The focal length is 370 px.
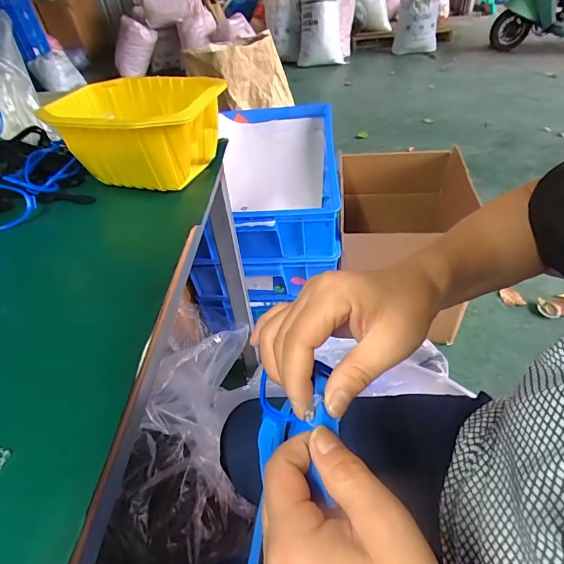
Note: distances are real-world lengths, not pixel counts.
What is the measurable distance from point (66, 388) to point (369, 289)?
0.488 m

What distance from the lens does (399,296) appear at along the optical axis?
0.215m

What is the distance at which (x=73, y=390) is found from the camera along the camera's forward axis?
524 millimetres

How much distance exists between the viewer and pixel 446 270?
24.5 centimetres

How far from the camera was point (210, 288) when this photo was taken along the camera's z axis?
106.4 centimetres

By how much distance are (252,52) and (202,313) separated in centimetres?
115.0

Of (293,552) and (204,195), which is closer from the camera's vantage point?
(293,552)

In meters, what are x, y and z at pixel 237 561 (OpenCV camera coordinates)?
(-0.047, 0.295, 0.396)

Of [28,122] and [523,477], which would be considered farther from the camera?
[28,122]

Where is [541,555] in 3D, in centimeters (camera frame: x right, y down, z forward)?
(15.4, 16.3, 22.3)

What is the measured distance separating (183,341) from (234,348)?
5.67 inches

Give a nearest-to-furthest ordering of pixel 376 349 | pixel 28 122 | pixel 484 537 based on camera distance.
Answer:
pixel 376 349 < pixel 484 537 < pixel 28 122

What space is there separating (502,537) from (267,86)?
183.8 cm

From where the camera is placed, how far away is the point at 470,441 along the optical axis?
0.350 meters

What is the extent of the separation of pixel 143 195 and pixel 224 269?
35.1cm

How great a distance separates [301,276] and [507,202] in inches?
26.47

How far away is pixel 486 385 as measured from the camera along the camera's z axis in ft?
3.557

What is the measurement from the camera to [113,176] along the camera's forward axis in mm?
565

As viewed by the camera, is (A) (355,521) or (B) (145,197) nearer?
(A) (355,521)

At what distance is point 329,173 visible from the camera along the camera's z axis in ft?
3.207

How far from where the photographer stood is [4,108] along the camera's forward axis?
720 millimetres

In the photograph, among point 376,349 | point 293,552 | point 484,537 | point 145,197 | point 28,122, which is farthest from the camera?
point 28,122

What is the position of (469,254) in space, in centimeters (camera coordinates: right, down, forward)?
(13.8, -2.0, 27.6)
